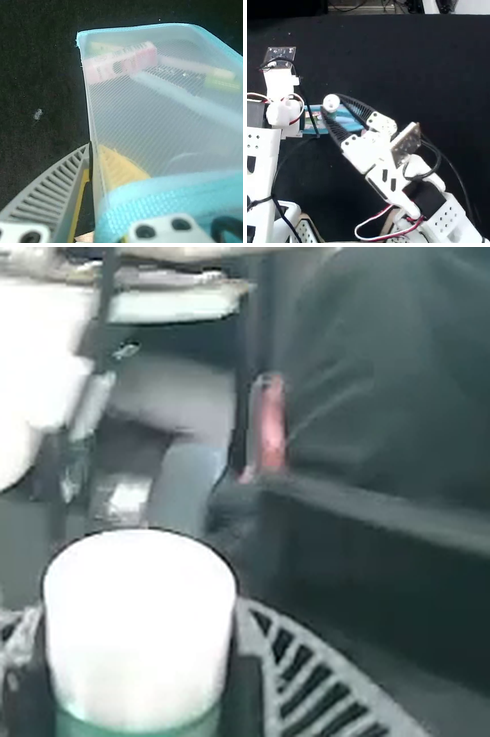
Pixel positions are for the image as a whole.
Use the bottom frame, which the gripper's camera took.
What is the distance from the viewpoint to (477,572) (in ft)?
1.871

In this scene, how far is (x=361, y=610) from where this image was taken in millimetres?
602

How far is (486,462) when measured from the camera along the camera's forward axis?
1.971 feet

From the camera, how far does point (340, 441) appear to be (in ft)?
2.143

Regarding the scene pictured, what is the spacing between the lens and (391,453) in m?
0.627

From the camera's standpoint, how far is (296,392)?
0.698m

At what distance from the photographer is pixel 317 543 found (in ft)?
1.940

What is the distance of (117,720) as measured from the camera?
0.121 metres

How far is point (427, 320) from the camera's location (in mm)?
624
